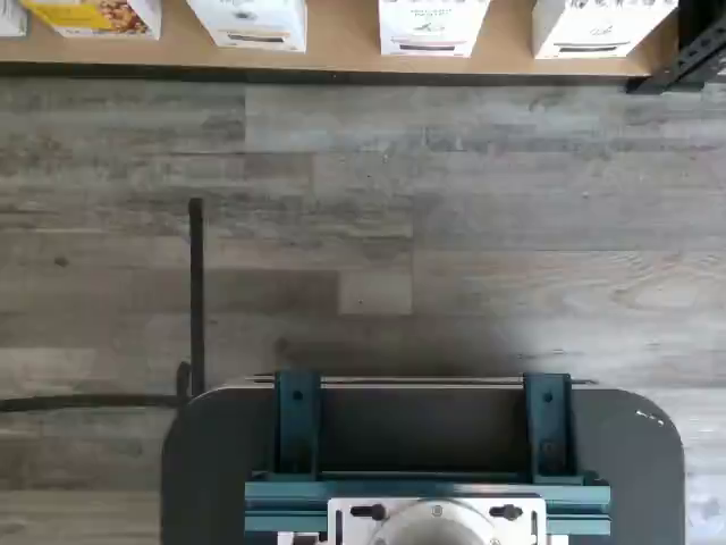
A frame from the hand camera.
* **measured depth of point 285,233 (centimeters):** 99.5
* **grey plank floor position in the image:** 454,226
